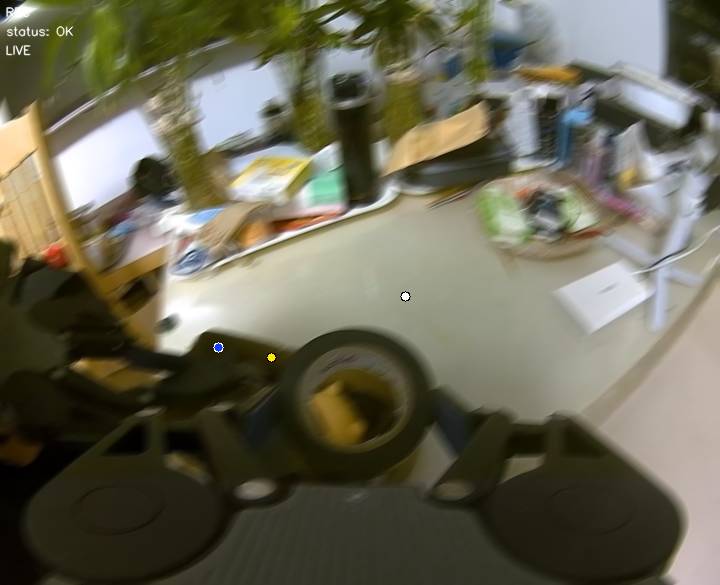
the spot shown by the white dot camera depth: 0.435 m.
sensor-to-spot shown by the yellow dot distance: 0.322 m.
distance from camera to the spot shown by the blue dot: 0.345 m.
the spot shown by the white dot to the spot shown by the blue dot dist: 0.238 m.
